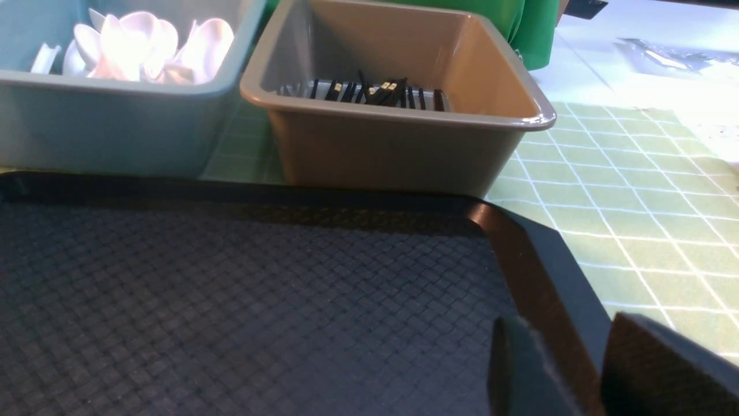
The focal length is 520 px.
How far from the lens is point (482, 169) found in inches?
15.67

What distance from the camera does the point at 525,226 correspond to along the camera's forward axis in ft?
1.177

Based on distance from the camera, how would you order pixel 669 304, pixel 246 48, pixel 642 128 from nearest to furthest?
pixel 669 304
pixel 246 48
pixel 642 128

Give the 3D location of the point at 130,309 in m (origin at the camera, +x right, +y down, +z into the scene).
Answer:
(-0.145, 0.054, 0.307)

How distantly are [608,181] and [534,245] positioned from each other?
0.624 feet

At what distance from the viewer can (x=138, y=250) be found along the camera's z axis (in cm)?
34.9

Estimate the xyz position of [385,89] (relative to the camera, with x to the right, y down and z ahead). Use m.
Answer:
(0.008, -0.146, 0.593)

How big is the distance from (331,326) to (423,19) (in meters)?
0.403

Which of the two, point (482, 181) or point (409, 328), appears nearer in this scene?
point (409, 328)

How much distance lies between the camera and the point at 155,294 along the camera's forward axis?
0.318m

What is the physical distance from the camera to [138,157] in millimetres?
404

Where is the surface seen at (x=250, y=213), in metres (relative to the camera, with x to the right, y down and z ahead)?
(-0.096, -0.004, 0.389)

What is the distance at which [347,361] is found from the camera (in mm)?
288

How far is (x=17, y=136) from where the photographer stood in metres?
0.386

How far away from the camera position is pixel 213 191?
0.395m

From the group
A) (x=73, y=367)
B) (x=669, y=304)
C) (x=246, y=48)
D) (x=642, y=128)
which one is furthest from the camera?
(x=642, y=128)

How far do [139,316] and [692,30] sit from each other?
105.5 centimetres

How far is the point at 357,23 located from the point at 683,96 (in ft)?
1.412

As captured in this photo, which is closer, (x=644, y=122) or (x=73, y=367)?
(x=73, y=367)

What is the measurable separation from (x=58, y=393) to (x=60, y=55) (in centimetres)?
39.4

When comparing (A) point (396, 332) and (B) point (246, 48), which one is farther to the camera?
(B) point (246, 48)

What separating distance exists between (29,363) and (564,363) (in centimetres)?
27.9

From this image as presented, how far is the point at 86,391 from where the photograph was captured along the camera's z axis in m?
0.262
